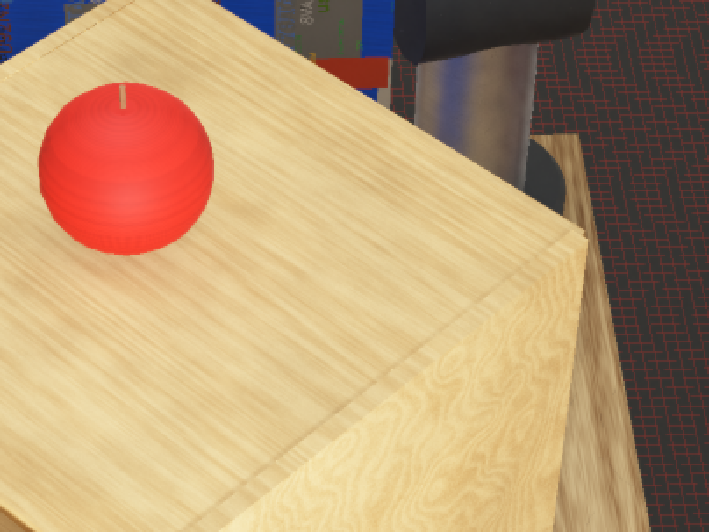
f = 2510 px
The range from the camera to the point at <216, 30> is 4 feet.
Out of the point at <406, 88> and the point at <451, 137>, closest to the camera is the point at <451, 137>.
The depth of the point at <644, 464> is 8 feet.
The straight-line distance between the point at <406, 88> and the point at <216, 30> is 6 feet.
The point at <378, 74> has a depth from the camera of 4 feet.
The point at <416, 7> appears at a camera distance of 4 feet.
